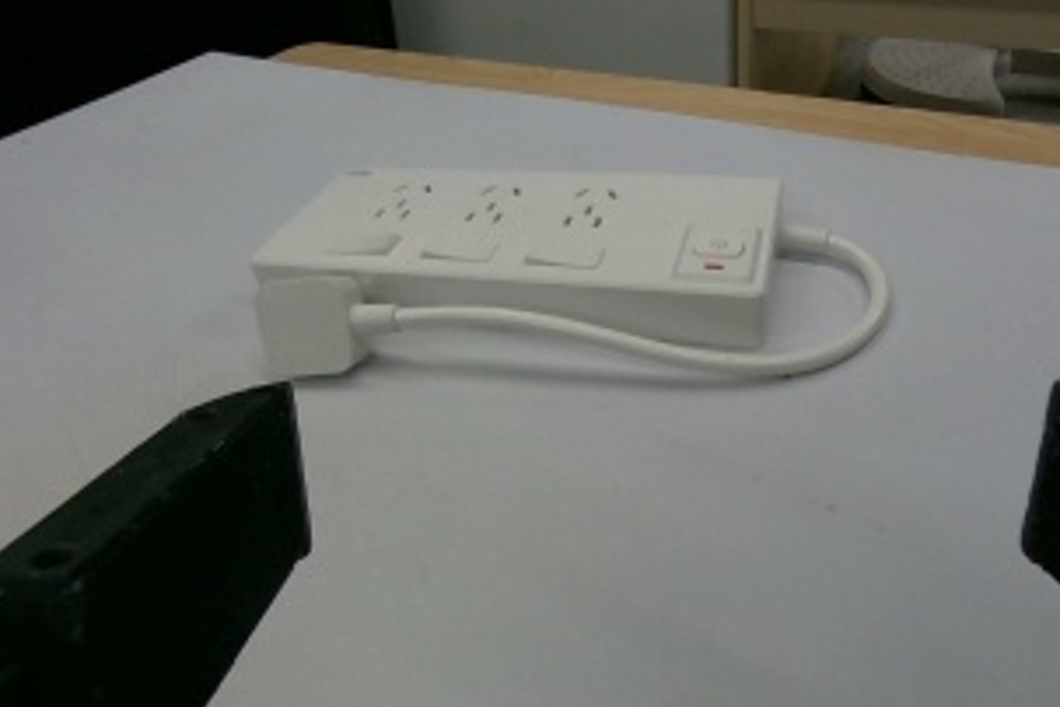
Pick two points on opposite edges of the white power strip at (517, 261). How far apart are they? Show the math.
Physical size ≈ 21.3 cm
Endpoints: (257, 277), (778, 246)
Size in pixels = sqrt((778 - 257)^2 + (277 - 246)^2) = 522 px
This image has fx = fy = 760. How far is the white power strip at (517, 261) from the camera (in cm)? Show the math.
Depth = focal length * physical size / size in pixels = 760 * 21.3 / 522 = 31.0 cm
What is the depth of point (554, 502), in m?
0.230
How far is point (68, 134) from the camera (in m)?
0.533
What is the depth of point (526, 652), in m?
0.193
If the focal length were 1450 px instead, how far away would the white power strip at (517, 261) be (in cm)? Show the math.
Depth = focal length * physical size / size in pixels = 1450 * 21.3 / 522 = 59.2 cm
